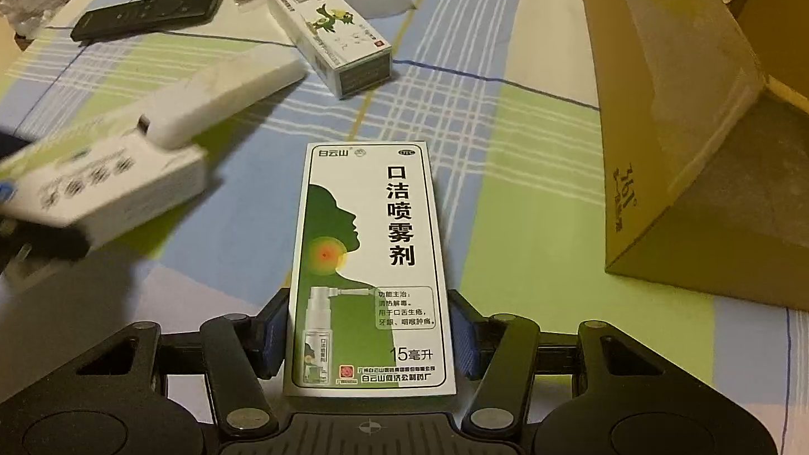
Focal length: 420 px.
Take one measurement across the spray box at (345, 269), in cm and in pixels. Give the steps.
Actual span ~ 4.7 cm
Opposite edges: (292, 270), (442, 268)
Apparent span = sqrt((442 - 292)**2 + (270 - 268)**2) = 150 px
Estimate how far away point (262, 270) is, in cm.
18.9
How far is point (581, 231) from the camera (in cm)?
19.1
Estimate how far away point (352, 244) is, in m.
0.13
